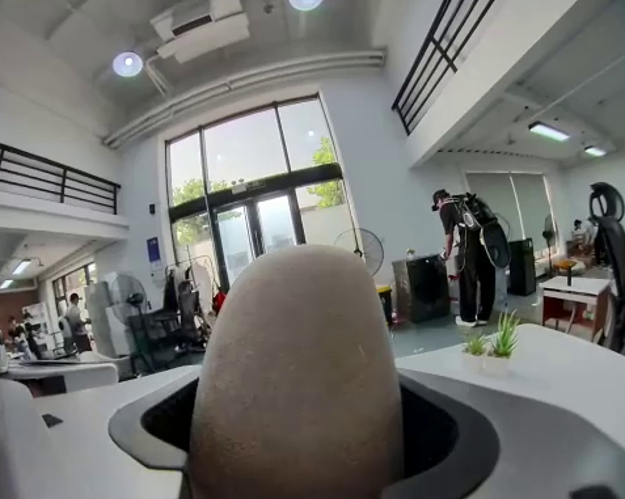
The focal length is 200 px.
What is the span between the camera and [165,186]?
3634mm

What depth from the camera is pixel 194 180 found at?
12.383 ft

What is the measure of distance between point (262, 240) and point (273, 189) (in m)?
1.008

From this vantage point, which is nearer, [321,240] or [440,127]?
[440,127]

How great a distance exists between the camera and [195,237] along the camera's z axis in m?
3.728

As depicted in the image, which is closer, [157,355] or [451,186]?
[157,355]

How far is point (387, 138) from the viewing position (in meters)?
3.542

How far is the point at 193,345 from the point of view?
8.664 feet

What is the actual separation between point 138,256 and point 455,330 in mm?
5532

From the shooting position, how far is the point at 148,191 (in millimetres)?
3350

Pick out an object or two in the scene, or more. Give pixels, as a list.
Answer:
- case [291,401]

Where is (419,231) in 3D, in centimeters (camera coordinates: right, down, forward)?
(192.2, -35.6, 337.4)

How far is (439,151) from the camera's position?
349.8 centimetres

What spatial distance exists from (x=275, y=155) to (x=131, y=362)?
4.003 m

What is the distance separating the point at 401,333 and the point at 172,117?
585.5 centimetres

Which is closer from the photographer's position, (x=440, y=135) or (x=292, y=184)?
(x=440, y=135)

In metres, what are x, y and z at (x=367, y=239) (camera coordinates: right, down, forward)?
(0.940, -0.186, 3.365)

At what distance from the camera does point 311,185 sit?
12.390 ft
